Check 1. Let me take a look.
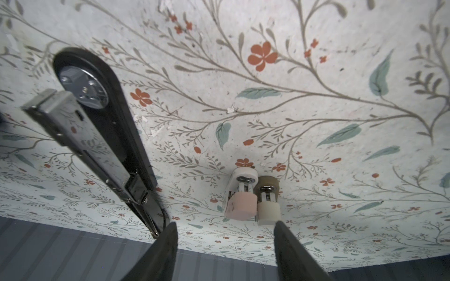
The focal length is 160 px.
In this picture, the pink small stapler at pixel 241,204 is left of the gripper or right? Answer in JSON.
{"answer": "right"}
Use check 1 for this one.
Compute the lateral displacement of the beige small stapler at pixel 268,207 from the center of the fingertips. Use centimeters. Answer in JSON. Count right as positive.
{"right_cm": 4.2}
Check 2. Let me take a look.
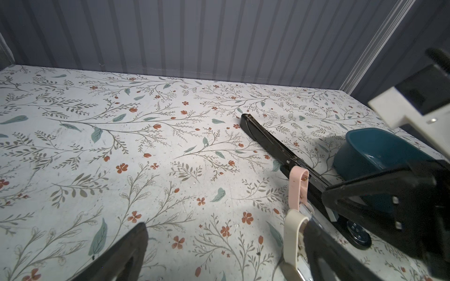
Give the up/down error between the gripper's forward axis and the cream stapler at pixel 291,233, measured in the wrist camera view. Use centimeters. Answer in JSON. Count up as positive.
{"up_cm": -6.0}
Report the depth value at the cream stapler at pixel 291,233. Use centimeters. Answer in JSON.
{"answer_cm": 15.7}
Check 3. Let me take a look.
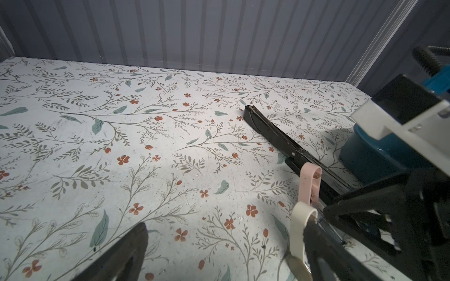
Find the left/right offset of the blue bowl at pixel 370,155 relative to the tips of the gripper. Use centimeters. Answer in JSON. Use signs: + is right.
{"right_cm": 23.7}
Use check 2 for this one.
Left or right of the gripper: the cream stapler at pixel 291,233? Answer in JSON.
{"answer": "right"}
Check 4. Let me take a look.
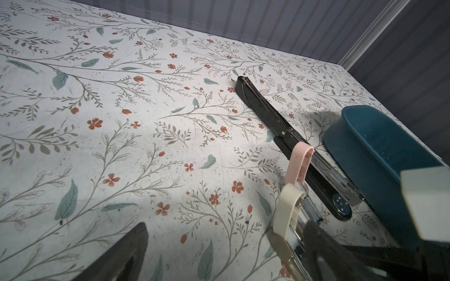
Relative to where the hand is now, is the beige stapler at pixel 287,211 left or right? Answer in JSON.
{"answer": "right"}
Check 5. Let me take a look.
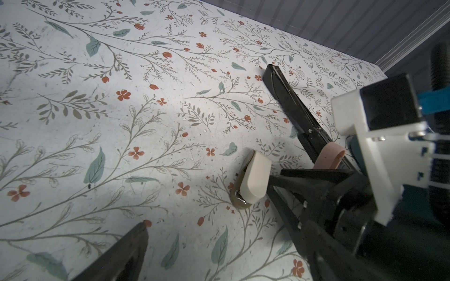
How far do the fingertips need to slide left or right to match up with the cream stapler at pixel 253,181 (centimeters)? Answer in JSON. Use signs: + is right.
{"right_cm": 3.0}
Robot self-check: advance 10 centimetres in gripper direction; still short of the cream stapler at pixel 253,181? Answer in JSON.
{"answer": false}
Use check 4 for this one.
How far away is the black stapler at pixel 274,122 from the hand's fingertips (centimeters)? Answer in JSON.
{"answer_cm": 22.1}
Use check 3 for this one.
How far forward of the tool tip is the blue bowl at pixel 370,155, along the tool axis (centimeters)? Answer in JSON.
{"answer_cm": 15.3}
